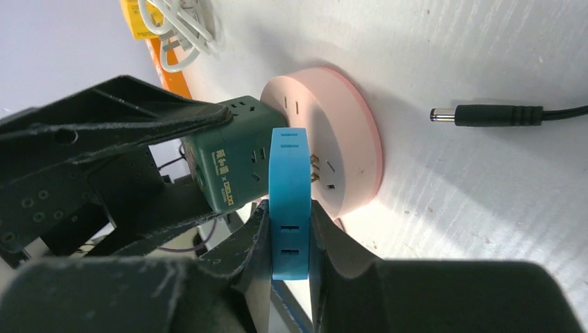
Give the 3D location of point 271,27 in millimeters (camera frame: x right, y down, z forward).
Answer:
(-17, -106, 223)

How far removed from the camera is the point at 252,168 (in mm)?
183

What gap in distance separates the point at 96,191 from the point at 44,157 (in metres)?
0.05

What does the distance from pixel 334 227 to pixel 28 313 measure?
0.08 meters

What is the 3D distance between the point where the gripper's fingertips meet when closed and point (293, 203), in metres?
0.03

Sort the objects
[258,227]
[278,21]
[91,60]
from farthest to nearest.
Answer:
[91,60] → [278,21] → [258,227]

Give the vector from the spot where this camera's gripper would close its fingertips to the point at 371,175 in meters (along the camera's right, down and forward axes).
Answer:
(0.044, -0.014, 0.017)

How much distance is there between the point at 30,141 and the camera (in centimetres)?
14.0

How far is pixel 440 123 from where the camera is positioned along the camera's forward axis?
133mm

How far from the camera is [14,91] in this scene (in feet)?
1.99

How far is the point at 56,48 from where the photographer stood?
608 millimetres

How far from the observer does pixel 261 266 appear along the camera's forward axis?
0.07m

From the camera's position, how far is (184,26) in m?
0.28

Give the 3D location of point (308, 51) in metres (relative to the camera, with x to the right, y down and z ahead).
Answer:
(0.009, -0.077, 0.196)

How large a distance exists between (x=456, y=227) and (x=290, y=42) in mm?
156

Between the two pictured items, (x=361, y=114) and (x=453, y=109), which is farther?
(x=361, y=114)

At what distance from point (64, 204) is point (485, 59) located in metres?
0.22

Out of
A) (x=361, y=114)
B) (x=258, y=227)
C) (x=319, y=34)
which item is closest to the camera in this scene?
(x=258, y=227)

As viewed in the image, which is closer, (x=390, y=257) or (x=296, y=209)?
(x=296, y=209)

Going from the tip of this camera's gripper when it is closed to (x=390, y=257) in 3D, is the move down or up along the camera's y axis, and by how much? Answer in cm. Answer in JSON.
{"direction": "down", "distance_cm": 4.0}

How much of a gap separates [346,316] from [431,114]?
0.10 metres

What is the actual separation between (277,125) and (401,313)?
158 mm

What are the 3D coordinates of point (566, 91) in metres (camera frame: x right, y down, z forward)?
(0.085, -0.024, 0.093)

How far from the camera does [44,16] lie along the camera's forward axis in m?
0.57

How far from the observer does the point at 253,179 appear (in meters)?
0.19

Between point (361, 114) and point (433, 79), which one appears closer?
point (433, 79)

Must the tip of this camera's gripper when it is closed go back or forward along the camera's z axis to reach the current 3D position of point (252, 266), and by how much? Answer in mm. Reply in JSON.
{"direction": "back", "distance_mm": 78}
